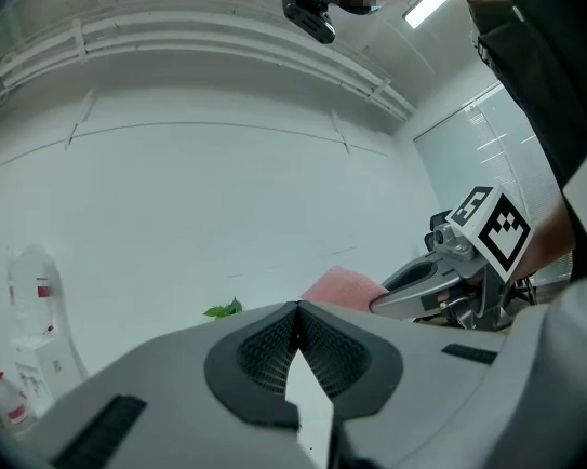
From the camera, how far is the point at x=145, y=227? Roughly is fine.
Approximately 74cm.

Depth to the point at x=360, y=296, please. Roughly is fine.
Approximately 19cm.

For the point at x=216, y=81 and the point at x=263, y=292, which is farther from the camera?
The point at x=216, y=81.

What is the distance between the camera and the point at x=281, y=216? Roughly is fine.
Approximately 111cm.

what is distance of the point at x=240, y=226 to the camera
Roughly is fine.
Approximately 98cm.

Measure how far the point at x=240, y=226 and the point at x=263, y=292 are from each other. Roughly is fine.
Approximately 43cm.

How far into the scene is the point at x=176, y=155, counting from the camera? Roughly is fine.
Approximately 88cm.

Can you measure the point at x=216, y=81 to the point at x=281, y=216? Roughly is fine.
Approximately 150cm.

